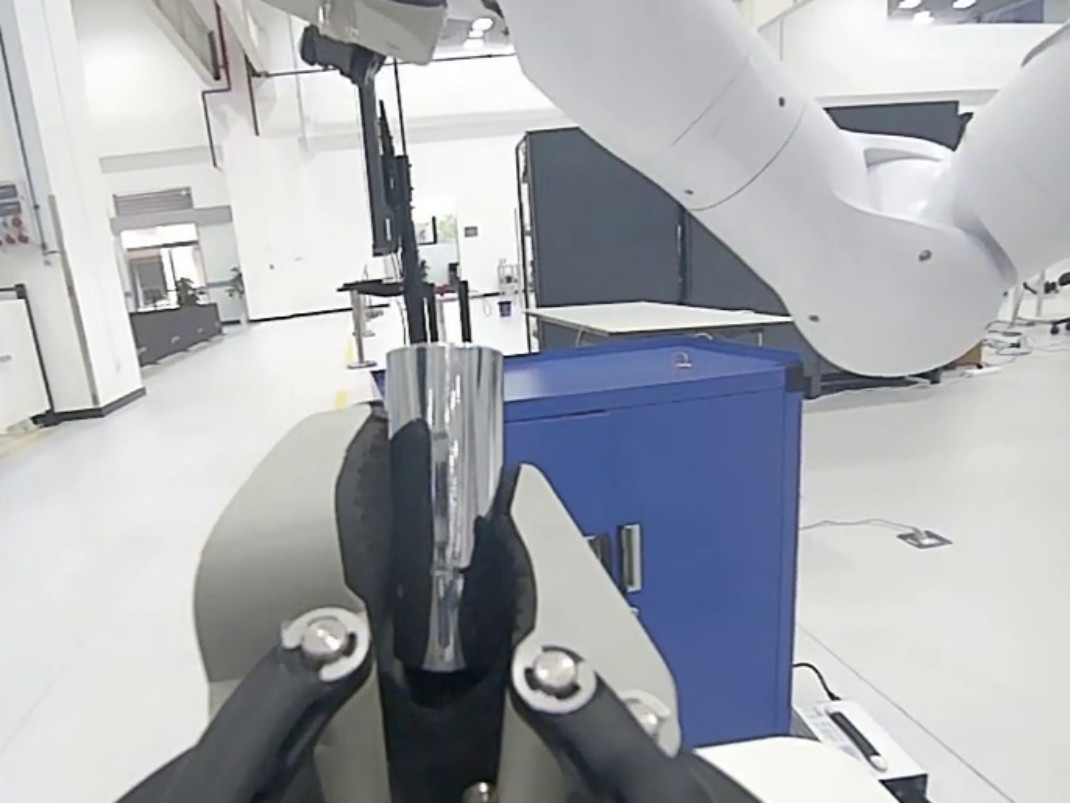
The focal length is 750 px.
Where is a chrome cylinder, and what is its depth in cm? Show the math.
Position in the image: (446, 390)
Edges: (442, 345), (450, 670)
Size in pixels = sqrt((450 - 442)**2 + (670 - 345)**2) = 325 px
Actual size ~ 5.0 cm
Depth = focal length * actual size / size in pixels = 750 * 5.0 / 325 = 11.5 cm
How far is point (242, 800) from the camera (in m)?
0.074
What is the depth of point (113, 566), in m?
2.807
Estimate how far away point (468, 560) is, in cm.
11.1
